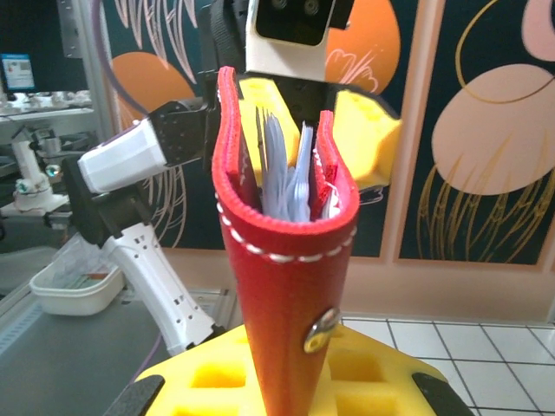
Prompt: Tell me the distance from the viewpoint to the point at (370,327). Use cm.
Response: about 73.5 cm

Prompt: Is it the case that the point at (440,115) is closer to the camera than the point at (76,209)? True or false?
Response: false

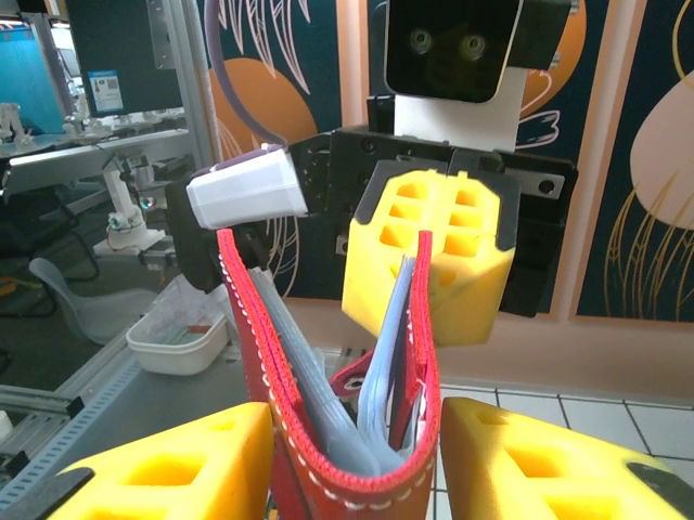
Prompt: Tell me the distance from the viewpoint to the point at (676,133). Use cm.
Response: about 58.3 cm

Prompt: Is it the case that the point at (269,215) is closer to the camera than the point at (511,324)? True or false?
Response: true

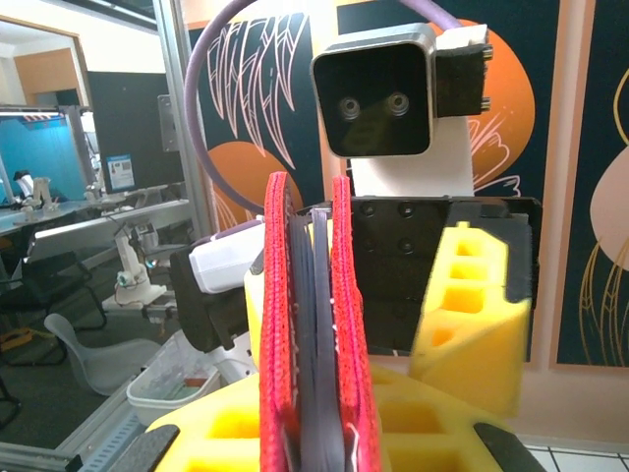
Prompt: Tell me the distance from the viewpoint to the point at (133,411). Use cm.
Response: about 82.2 cm

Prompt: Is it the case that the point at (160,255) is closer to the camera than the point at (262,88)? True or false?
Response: false

